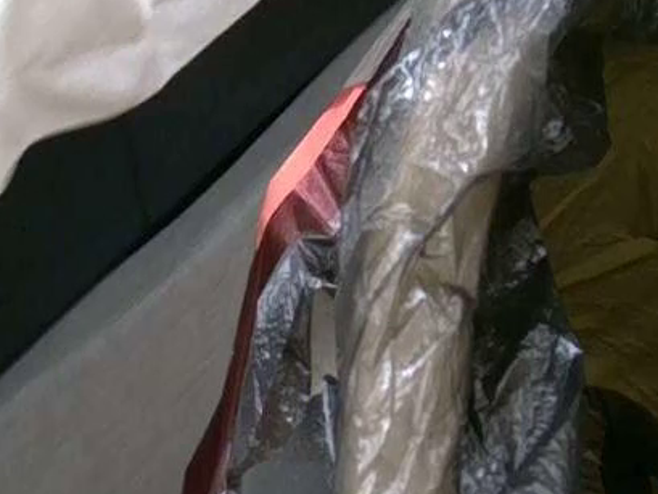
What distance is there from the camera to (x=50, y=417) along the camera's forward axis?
0.57 m

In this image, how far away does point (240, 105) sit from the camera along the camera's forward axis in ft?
2.13

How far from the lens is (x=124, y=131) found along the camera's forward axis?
1.847ft

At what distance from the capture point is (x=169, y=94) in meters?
0.58

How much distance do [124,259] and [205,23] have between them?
16.8 cm

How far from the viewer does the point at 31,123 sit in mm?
391

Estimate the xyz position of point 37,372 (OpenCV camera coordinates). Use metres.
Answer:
(-0.206, 0.067, 0.551)

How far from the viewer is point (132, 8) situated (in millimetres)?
429

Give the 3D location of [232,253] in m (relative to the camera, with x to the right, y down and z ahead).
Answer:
(-0.079, 0.005, 0.646)

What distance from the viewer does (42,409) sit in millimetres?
560

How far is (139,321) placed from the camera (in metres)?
0.60

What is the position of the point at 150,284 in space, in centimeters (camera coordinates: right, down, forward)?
(-13.6, 2.2, 60.2)

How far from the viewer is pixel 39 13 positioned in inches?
14.14
